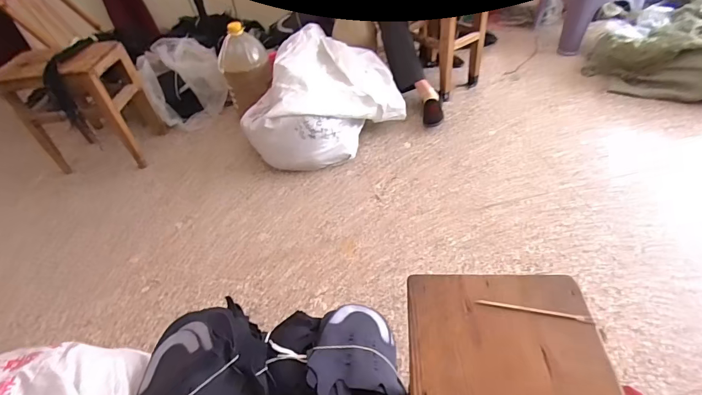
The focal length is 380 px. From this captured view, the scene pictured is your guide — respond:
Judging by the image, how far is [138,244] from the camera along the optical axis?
117.0 cm

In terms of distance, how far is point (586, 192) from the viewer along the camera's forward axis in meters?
1.18

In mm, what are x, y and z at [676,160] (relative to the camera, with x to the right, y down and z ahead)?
(1095, -125, 1289)

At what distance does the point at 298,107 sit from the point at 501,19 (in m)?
1.48

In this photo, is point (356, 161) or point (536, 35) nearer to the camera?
point (356, 161)

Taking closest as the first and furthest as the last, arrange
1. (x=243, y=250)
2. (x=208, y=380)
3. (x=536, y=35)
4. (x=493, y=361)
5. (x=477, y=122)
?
1. (x=493, y=361)
2. (x=208, y=380)
3. (x=243, y=250)
4. (x=477, y=122)
5. (x=536, y=35)

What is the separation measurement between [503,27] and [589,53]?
1.517 feet

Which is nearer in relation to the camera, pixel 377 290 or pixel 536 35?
pixel 377 290

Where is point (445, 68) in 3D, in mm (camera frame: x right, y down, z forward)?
(384, -522, 1555)

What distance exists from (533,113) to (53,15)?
198.2 centimetres

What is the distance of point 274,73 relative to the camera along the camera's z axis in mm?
1399

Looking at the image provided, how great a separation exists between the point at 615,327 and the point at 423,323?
656 mm

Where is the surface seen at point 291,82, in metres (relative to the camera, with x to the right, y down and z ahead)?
(-0.204, -0.396, 1.320)

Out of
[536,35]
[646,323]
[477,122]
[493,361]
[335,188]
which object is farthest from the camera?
[536,35]

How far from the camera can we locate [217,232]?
3.953 ft

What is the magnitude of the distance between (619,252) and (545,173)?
0.34 m

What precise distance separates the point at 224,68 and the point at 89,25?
76.2cm

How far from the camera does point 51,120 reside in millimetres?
1354

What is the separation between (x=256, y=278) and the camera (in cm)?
107.6

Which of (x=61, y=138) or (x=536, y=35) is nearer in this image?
(x=61, y=138)

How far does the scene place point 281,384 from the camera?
0.79 metres

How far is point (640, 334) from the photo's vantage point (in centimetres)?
86.6

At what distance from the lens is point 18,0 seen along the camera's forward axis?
4.723 feet
